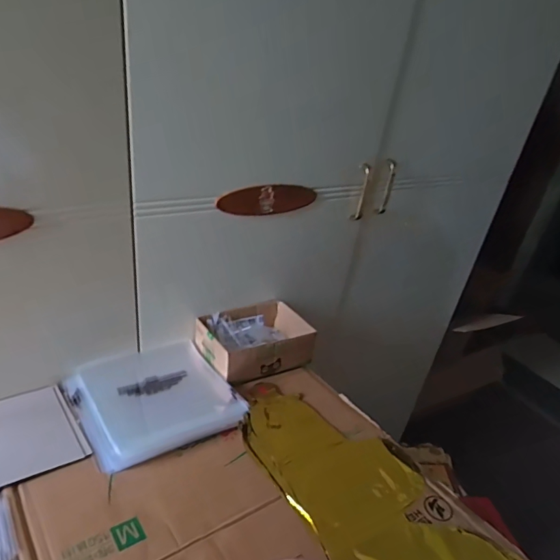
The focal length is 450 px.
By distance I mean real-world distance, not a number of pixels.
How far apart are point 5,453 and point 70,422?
8.9cm

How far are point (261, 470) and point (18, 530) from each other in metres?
0.304

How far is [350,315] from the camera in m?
1.265

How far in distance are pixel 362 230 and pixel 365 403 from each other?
0.671 m

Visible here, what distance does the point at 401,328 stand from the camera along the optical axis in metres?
1.282

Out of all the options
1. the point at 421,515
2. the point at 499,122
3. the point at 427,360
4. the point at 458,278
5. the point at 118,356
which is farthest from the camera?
the point at 427,360

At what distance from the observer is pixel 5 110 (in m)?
0.631

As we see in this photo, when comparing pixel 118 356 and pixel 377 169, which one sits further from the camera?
pixel 377 169

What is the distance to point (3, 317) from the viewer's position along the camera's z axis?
0.638 m

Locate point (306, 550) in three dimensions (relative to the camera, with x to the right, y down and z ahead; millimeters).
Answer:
(33, 326, 505)

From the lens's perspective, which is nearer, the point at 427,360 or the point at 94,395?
the point at 94,395

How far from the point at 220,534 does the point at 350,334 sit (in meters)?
0.857

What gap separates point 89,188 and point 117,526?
1.486 ft

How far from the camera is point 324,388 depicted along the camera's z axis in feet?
2.583

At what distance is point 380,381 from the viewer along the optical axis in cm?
136.9

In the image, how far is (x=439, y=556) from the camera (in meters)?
0.532

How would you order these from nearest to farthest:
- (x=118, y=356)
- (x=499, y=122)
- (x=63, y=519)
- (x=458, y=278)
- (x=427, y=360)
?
(x=63, y=519) → (x=118, y=356) → (x=499, y=122) → (x=458, y=278) → (x=427, y=360)

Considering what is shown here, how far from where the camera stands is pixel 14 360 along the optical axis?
2.133 feet

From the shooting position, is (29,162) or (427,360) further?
(427,360)

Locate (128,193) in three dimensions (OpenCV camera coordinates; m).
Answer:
(-0.214, -0.116, 0.645)

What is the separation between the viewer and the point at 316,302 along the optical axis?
41.61 inches

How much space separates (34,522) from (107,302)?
12.74 inches

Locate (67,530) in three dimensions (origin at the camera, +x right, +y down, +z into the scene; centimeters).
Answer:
(-24.7, 29.3, 47.8)
